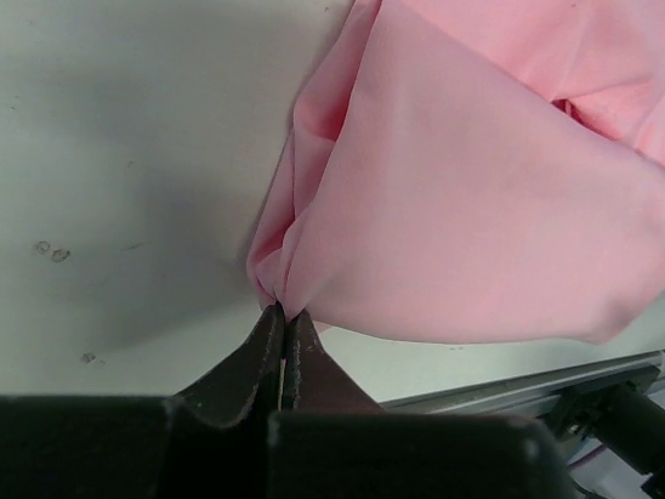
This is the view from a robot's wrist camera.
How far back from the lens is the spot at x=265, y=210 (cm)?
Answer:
Approximately 15 cm.
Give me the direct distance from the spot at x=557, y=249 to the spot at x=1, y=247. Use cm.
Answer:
They're about 22 cm apart.
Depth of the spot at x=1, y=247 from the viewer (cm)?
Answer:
It's 12 cm away.
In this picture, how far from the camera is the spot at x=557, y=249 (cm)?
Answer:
23 cm, roughly.
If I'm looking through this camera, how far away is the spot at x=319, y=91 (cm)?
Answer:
That's 14 cm.
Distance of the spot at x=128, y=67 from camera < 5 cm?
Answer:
no
